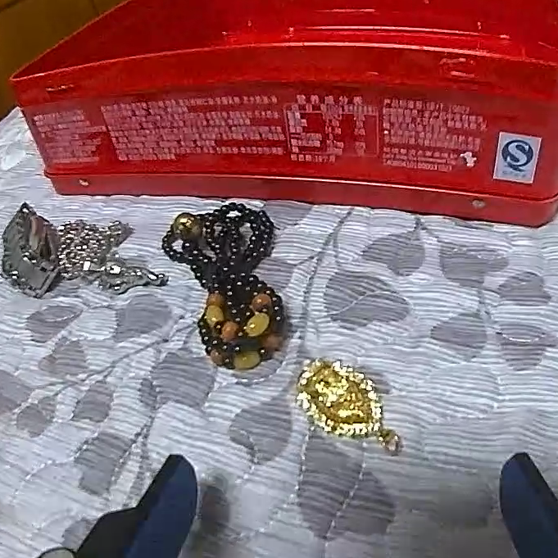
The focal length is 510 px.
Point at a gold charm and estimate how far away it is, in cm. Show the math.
Location: (339, 396)
Opposite edges: (340, 436), (365, 376)
Apparent span = sqrt((365 - 340)^2 + (436 - 376)^2) = 65 px
Actual span: about 1.8 cm
Depth = focal length * actual span / apparent span = 510 * 1.8 / 65 = 14.1 cm
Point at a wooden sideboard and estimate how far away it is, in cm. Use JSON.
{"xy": [16, 1], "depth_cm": 97.3}
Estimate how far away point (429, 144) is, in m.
0.166
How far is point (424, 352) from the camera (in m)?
0.151
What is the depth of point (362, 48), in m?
0.142
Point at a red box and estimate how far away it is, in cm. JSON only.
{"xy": [421, 82], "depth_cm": 14.7}
